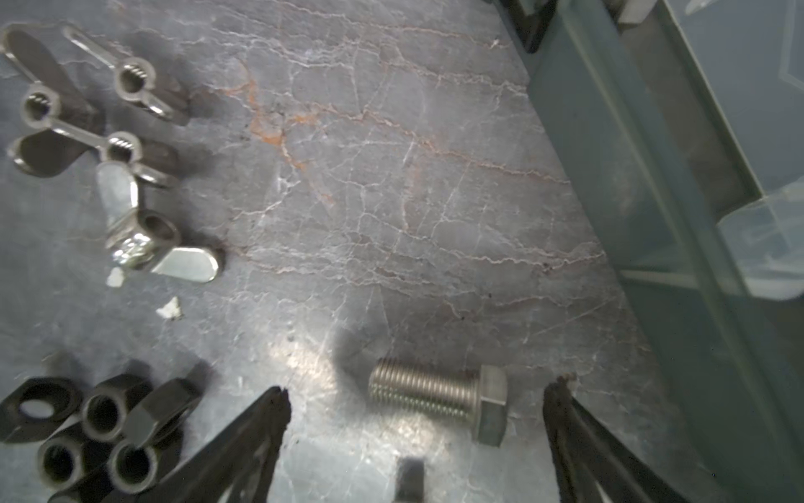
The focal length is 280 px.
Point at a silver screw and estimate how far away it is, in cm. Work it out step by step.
Location: (439, 395)
Edge pixels: (368, 386), (508, 408)
Span in pixels = √((508 − 368)² + (408 − 386)²) = 142 px
Physical span ≈ 5.5 cm
Distance = focal length × physical span / span in pixels = 280 × 5.5 / 142 = 10.8 cm
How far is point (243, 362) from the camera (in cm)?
12.5
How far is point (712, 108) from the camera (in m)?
0.11
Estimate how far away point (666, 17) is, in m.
0.11
